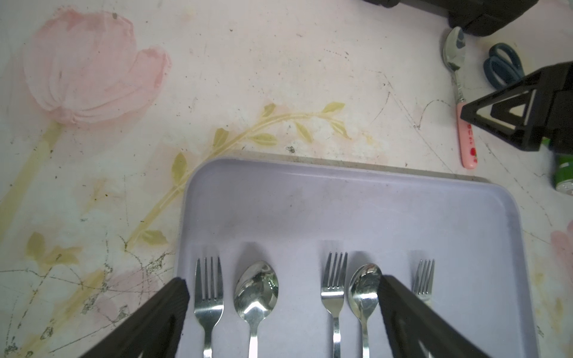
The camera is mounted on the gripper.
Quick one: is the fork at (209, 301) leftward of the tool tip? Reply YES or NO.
YES
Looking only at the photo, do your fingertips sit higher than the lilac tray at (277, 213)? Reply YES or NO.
NO.
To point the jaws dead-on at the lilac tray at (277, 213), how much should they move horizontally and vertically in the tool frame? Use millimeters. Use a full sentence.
The sideways and vertical offset from the gripper's axis to the lilac tray at (277, 213) is 6 mm to the left and 32 mm down.
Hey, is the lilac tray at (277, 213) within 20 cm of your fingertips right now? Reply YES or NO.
YES
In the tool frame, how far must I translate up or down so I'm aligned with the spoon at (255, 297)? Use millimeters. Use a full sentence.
The TCP, moving up or down in the end effector's frame to center on the spoon at (255, 297), needs to go 74 mm down.
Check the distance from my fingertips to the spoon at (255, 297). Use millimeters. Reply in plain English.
Straight-line range from the fingertips to the spoon at (255, 297): 89 mm.
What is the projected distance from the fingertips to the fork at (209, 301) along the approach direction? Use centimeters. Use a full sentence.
Along the tool axis, the fork at (209, 301) sits beyond the tool tip by 4.5 cm.
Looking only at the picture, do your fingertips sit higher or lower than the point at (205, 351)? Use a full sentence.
The fingertips are higher in the picture.
